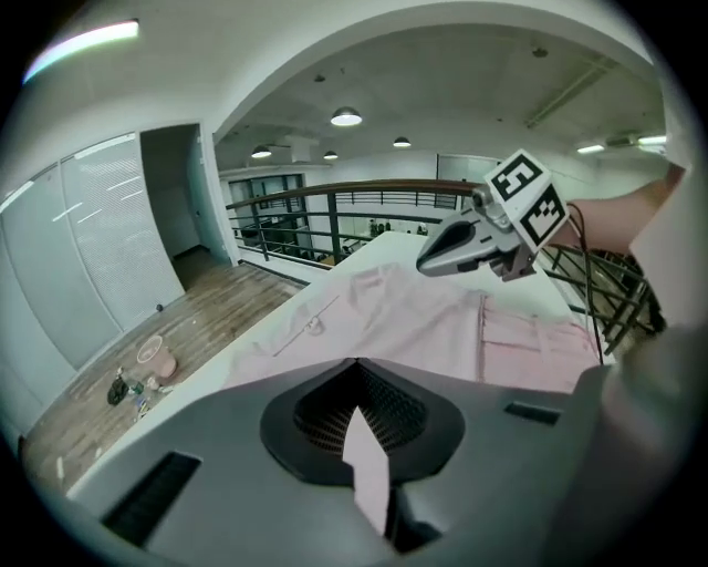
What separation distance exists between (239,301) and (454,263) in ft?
6.58

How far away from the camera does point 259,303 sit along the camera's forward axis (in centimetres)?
157.8

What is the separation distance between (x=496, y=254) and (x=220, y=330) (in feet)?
6.08

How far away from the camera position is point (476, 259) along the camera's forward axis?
178mm

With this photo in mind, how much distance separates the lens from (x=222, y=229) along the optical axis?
2.04m

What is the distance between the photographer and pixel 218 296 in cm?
170.0

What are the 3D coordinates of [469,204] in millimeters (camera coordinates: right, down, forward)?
(175, -111, 209)

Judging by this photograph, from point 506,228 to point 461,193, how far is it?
751 mm

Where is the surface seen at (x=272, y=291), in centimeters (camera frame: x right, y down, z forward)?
(-91.1, 16.3, 175.3)

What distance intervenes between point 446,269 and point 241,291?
7.040ft

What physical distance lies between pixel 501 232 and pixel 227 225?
2921 mm

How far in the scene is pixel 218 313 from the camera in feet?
4.75

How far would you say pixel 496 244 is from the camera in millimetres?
157

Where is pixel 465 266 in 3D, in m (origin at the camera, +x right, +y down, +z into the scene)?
(0.143, -0.014, 0.190)

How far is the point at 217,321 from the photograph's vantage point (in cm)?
135.3

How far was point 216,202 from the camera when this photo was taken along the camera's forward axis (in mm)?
1834

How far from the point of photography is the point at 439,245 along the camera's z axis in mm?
226
